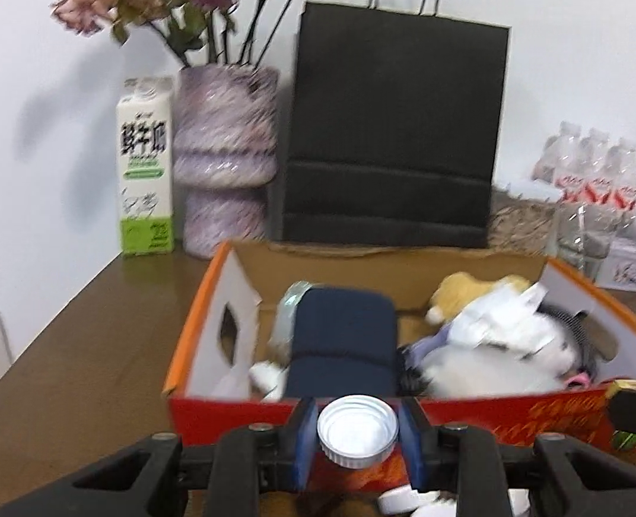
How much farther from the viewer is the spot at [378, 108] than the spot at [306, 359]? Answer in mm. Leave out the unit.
233

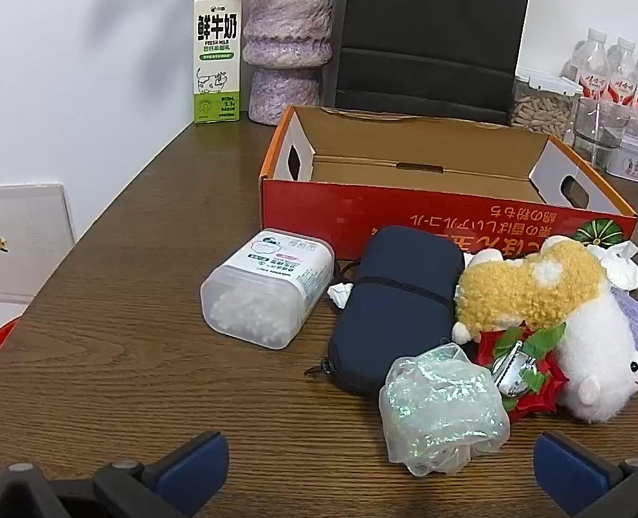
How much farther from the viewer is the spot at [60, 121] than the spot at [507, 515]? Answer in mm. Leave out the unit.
639

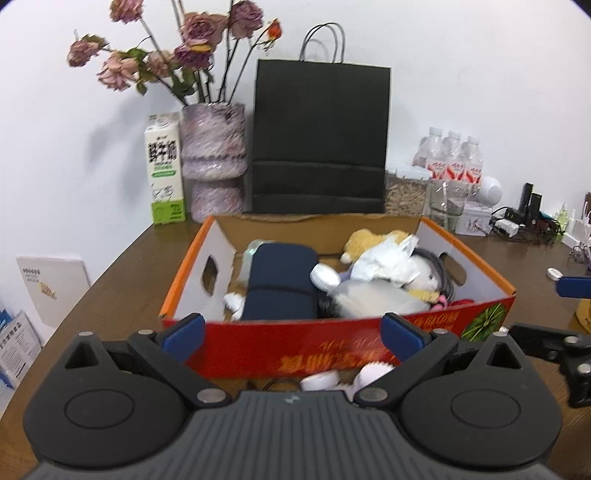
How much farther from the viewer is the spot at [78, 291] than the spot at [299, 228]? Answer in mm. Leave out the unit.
327

